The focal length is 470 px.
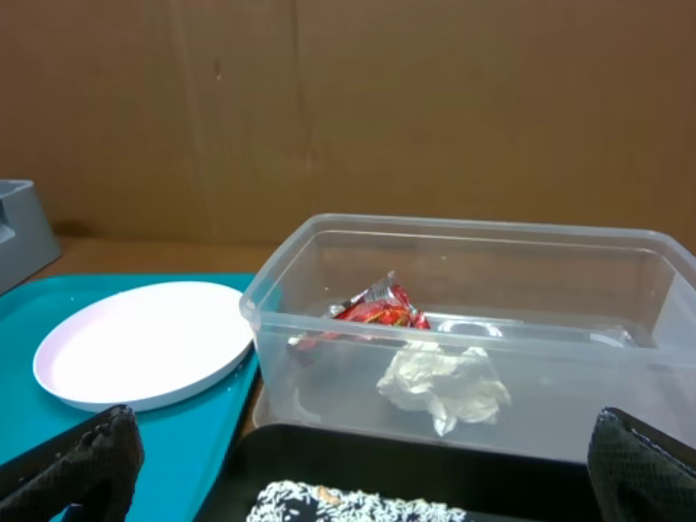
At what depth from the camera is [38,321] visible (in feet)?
1.609

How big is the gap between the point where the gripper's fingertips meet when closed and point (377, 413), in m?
0.235

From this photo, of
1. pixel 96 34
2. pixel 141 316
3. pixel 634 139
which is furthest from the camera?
pixel 96 34

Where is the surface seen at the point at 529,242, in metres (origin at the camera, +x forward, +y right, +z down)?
(0.414, 0.163, -0.016)

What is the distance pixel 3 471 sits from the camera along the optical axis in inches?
2.66

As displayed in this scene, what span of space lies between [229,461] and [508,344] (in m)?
0.171

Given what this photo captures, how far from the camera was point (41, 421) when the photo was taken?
35.8cm

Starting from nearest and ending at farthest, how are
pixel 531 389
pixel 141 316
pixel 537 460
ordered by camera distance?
pixel 537 460 < pixel 531 389 < pixel 141 316

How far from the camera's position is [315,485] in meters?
0.293

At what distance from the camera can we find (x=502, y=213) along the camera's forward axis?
0.587 m

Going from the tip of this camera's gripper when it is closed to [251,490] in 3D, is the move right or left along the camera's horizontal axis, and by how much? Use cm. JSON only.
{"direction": "left", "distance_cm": 6.1}

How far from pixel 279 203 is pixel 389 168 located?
0.514 feet

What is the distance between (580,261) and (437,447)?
23.6 cm

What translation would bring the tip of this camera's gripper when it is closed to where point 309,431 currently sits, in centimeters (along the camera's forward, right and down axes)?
(18.9, -2.6, 6.8)

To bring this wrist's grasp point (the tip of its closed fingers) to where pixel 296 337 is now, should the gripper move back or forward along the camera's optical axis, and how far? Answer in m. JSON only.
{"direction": "forward", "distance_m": 0.207}

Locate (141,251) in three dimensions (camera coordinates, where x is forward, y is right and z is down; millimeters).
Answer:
(659, -286, -13)

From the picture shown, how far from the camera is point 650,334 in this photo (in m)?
0.383

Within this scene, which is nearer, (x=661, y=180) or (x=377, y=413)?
(x=377, y=413)

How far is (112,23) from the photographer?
568mm

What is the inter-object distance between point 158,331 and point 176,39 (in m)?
0.349

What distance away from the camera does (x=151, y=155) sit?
2.091ft

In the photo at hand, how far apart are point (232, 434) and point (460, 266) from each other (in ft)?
0.812

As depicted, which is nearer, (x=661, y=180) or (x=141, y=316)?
(x=141, y=316)

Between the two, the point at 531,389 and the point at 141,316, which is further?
the point at 141,316

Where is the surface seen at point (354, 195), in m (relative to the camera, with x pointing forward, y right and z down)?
(0.612, 0.009, -0.086)

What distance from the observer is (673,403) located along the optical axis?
26.0 centimetres

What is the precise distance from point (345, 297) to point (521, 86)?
1.007 ft
